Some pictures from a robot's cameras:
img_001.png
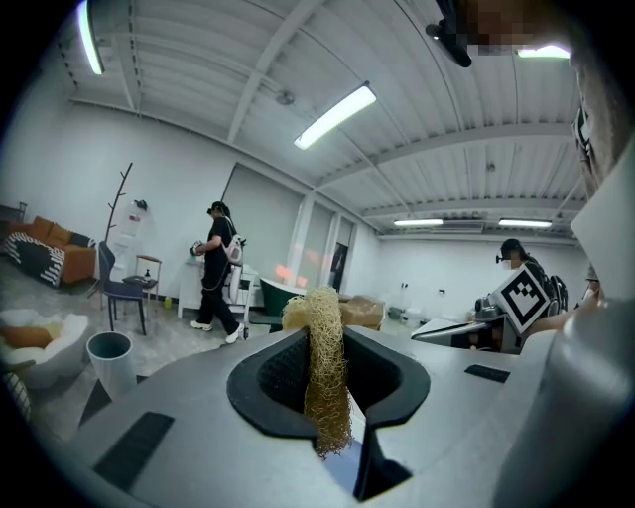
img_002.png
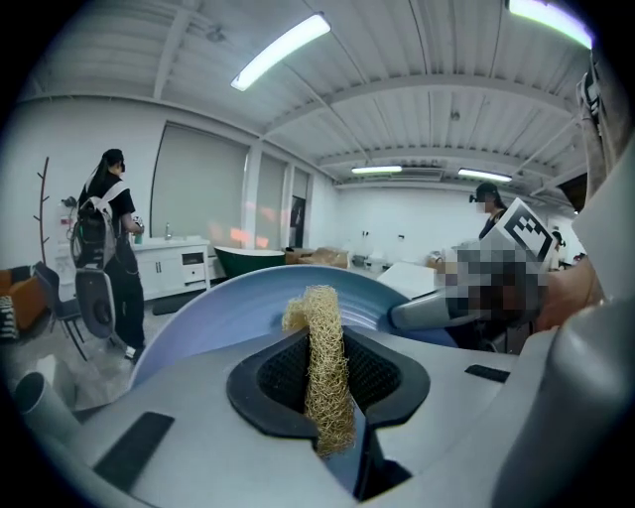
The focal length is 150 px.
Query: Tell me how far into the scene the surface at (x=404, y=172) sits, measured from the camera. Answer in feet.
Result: The depth of the surface at (x=404, y=172) is 10.8 feet.
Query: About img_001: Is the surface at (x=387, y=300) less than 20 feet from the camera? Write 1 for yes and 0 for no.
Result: 1
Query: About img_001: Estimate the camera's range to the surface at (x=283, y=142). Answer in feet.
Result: The camera is separated from the surface at (x=283, y=142) by 6.9 feet.
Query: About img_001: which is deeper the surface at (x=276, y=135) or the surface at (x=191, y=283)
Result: Comparing the surface at (x=276, y=135) with the surface at (x=191, y=283), the object at greater depth is the surface at (x=276, y=135).
